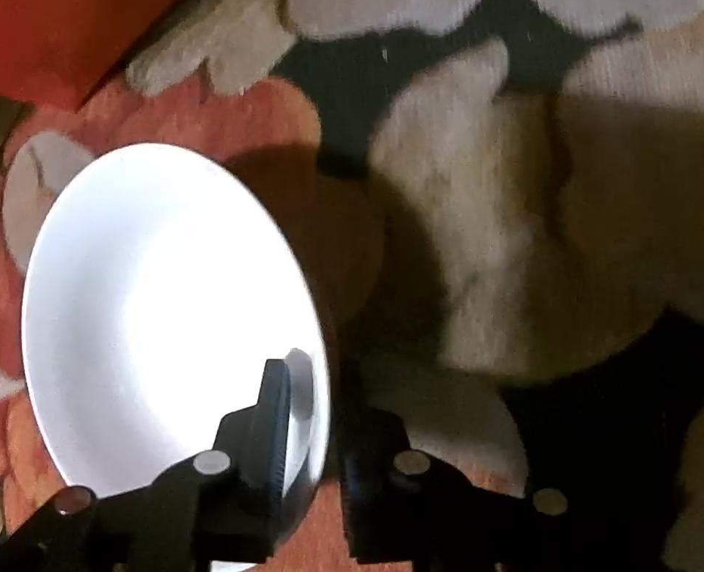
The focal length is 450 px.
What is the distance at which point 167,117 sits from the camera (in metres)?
0.17

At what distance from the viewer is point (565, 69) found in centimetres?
11.9

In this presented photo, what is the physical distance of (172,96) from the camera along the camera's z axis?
6.79 inches

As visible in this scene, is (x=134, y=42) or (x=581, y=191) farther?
(x=134, y=42)

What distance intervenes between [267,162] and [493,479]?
13.1 centimetres

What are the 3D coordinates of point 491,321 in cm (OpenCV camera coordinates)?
(4.1, 1.0, 12.7)

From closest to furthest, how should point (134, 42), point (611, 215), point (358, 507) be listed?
point (358, 507), point (611, 215), point (134, 42)

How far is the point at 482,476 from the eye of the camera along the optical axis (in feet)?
0.41

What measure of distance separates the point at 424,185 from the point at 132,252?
9.7 cm

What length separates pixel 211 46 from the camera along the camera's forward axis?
166 mm

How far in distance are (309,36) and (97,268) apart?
0.373 feet

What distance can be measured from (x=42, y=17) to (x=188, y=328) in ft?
0.45

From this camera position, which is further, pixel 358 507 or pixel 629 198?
pixel 629 198

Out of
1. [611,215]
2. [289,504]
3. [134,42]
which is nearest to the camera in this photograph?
[289,504]

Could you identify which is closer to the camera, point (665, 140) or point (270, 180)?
point (665, 140)

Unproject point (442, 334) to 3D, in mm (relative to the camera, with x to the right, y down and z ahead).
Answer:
(27, 14, 132)

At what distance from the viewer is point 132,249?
13.6 centimetres

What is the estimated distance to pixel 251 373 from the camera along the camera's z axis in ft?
0.45

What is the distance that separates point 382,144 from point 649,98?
9.0 centimetres

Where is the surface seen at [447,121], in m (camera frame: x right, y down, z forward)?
(0.031, -0.051, 0.132)

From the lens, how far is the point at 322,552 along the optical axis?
0.14 m

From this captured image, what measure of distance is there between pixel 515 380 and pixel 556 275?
0.107ft

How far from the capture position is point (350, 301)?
0.468 ft
